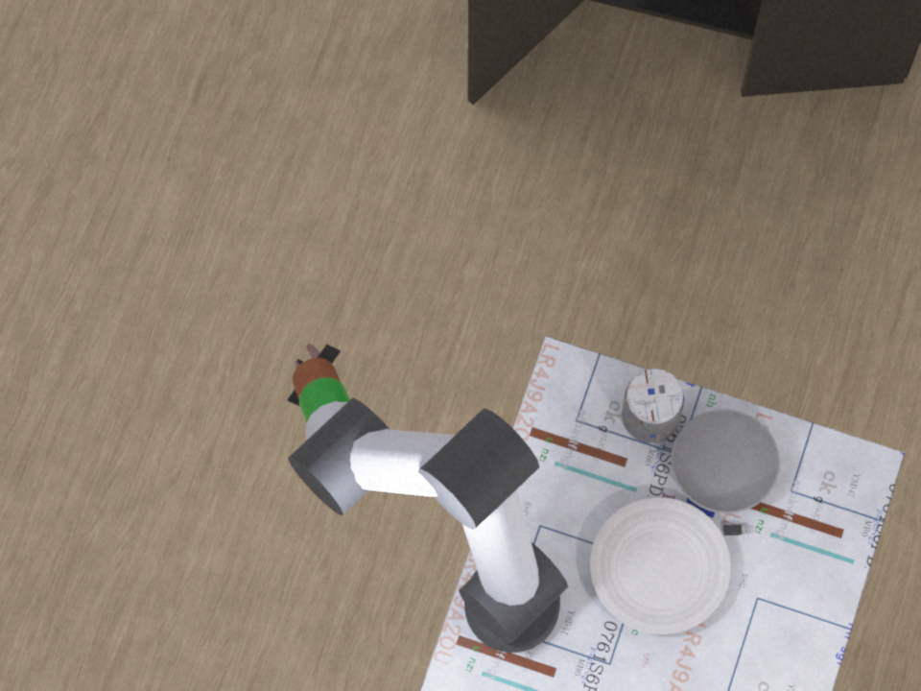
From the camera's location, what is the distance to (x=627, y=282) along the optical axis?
4692mm

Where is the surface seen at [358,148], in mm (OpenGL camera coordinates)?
(-183, 353, -4775)

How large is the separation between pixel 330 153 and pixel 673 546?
4.080 feet

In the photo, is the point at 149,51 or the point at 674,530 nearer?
the point at 674,530

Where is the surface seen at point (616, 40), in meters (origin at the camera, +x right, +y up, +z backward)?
(0.283, 0.553, -4.843)

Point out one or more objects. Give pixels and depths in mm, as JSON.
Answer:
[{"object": "plate", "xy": [660, 565], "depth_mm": 3838}, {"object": "USB stick", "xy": [736, 530], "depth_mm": 3849}]

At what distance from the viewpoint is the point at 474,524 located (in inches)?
130.24

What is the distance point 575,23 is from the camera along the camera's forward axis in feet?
15.927

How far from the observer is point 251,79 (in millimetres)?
4819

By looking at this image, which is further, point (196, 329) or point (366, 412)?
point (196, 329)

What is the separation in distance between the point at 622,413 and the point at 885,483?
39.7 cm

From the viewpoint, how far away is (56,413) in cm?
461.4

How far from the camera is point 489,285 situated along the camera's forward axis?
4690 mm

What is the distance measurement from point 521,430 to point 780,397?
2.800ft

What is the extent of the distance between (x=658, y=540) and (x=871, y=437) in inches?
34.24

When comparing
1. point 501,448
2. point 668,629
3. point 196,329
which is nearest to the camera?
point 501,448

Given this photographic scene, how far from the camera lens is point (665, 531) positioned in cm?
385.5

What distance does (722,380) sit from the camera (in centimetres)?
463.3
